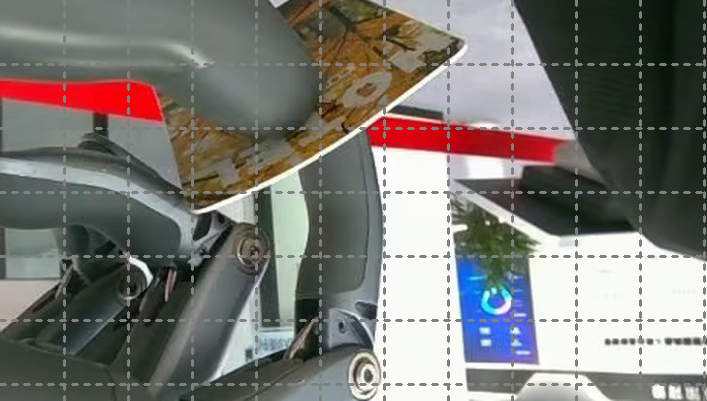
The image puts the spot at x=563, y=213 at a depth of 93 cm.
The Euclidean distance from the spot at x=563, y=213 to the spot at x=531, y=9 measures 40 cm.
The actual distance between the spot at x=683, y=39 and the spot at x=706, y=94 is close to 5 cm.
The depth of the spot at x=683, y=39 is 54 cm.
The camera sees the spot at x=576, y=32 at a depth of 58 cm.
